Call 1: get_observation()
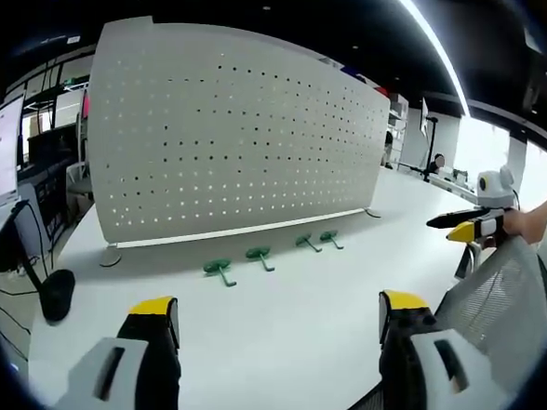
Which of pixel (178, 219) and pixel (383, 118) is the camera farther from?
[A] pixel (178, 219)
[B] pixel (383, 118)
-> B
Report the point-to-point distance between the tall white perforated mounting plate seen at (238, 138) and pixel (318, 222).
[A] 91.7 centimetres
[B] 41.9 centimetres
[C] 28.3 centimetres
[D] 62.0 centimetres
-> C
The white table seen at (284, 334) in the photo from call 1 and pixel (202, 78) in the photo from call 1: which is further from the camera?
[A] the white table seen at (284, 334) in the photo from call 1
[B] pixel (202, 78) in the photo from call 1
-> B
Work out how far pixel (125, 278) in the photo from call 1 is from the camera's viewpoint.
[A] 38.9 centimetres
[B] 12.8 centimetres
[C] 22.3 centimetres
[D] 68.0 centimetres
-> C
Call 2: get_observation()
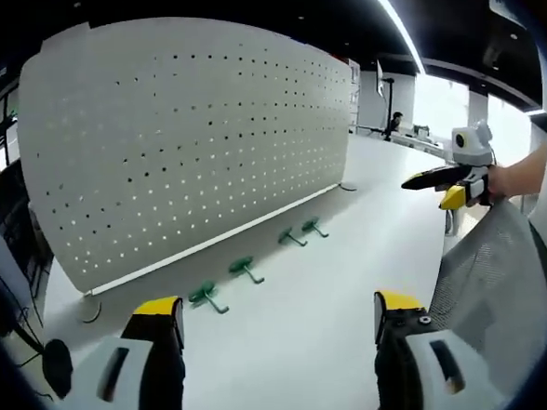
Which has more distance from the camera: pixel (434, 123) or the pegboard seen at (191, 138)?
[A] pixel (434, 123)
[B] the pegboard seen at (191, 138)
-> A
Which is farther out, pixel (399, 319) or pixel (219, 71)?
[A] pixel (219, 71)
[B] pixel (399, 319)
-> A
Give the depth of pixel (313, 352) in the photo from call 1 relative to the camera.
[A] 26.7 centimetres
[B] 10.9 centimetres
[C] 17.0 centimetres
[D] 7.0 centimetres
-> C
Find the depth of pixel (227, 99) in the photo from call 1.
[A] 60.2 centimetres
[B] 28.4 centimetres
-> B
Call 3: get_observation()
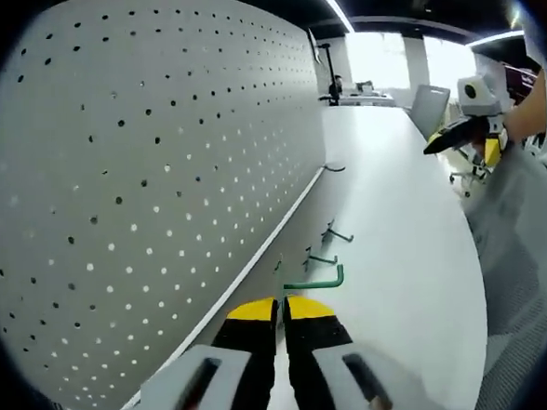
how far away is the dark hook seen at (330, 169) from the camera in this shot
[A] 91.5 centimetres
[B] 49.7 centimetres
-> B
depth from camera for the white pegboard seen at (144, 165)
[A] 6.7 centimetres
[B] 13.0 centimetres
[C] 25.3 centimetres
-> B
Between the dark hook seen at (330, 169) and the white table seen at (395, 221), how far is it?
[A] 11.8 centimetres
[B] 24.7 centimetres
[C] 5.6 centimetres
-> B
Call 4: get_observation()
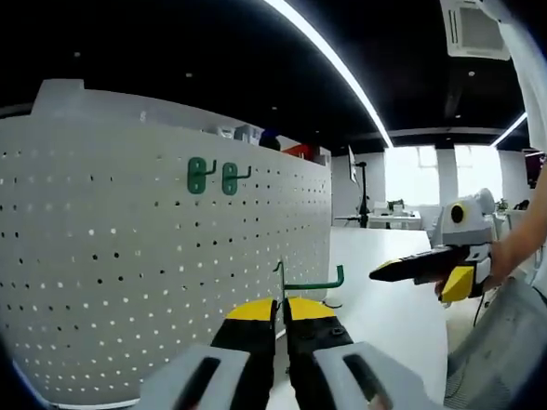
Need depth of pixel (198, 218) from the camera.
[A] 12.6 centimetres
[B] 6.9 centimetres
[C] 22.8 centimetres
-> C
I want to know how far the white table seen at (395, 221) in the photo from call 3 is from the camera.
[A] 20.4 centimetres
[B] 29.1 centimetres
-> B
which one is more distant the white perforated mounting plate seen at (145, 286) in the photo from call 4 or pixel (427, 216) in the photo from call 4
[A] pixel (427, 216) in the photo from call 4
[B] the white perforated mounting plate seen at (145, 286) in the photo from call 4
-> A
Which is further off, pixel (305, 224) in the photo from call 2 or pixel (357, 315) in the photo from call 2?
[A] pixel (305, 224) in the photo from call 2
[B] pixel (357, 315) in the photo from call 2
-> A
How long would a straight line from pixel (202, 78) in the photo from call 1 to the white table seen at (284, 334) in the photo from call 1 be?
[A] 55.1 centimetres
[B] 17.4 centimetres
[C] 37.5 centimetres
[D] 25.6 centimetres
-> C
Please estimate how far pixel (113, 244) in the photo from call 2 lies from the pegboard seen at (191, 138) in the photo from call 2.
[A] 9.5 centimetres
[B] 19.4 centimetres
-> B
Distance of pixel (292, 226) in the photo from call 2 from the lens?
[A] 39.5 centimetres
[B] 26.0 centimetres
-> A
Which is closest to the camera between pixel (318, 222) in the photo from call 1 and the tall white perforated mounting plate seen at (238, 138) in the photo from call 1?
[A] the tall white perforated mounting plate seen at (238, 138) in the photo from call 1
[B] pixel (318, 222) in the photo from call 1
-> A
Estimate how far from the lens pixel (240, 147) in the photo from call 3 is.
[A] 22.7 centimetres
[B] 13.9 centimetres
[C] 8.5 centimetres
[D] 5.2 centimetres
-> A
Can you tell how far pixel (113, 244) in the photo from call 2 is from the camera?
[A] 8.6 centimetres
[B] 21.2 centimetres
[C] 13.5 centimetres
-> B
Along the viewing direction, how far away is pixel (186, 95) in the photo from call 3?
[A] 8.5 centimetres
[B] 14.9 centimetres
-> B
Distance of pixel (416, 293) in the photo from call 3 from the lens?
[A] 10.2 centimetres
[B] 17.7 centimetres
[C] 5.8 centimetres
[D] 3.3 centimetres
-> B
